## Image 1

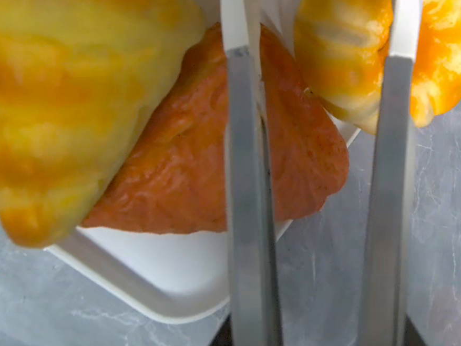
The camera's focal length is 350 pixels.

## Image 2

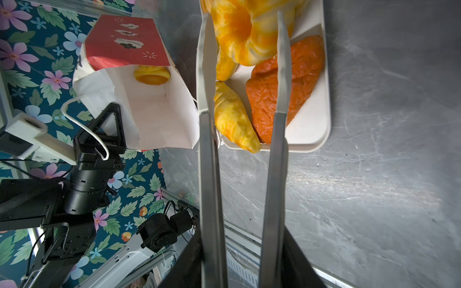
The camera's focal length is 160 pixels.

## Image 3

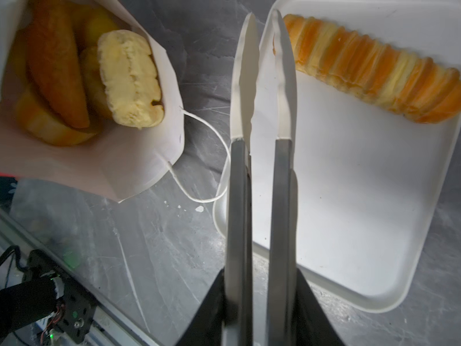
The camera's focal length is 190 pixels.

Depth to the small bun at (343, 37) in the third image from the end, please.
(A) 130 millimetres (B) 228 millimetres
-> (A) 130 millimetres
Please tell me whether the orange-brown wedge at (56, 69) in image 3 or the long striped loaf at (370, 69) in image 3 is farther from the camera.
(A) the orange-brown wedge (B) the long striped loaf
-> (A) the orange-brown wedge
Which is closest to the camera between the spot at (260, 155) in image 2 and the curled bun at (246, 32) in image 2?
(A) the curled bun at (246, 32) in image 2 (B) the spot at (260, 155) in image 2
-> (A) the curled bun at (246, 32) in image 2
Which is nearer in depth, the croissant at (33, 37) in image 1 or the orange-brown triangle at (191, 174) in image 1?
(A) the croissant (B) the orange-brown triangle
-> (A) the croissant
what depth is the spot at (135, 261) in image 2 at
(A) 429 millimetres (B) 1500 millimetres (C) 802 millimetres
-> (A) 429 millimetres
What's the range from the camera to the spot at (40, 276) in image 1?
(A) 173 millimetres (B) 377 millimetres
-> (A) 173 millimetres
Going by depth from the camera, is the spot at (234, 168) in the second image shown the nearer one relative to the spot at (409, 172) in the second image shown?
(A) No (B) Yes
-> (A) No
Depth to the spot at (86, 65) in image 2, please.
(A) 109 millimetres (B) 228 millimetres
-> (B) 228 millimetres
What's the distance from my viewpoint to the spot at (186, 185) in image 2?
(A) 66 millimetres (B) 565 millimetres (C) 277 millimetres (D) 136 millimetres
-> (B) 565 millimetres
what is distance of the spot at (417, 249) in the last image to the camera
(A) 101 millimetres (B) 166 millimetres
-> (B) 166 millimetres
